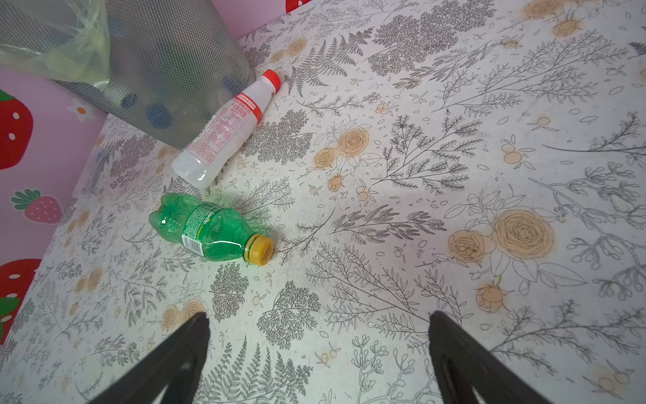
Prompt: Assuming the yellow cap at <259, 250> and the red cap at <270, 73> were identical in real size, which would cover more pixels, the yellow cap at <259, 250> or the red cap at <270, 73>?
Response: the yellow cap

Prompt: Pulling the white plastic bottle at <203, 157> toward the side edge of the photo it's closest to: right or left?
Response: left

Prompt: If two balls were rolled at equal speed straight from the camera, one to the yellow cap at <259, 250> and one to the red cap at <270, 73>, which object would be hit first, the red cap at <270, 73> or the yellow cap at <259, 250>?
Response: the yellow cap

Prompt: Would tapping the white plastic bottle at <203, 157> from the left move it closer to the middle of the image?
Response: yes

Prompt: If the image is revealed gradually from the bottom up, which of the yellow cap at <259, 250> or the red cap at <270, 73> appears first?
Response: the yellow cap

Prompt: Which side of the gripper, left or right, faces away from the red cap at <270, 73> in the camera image?
Response: right

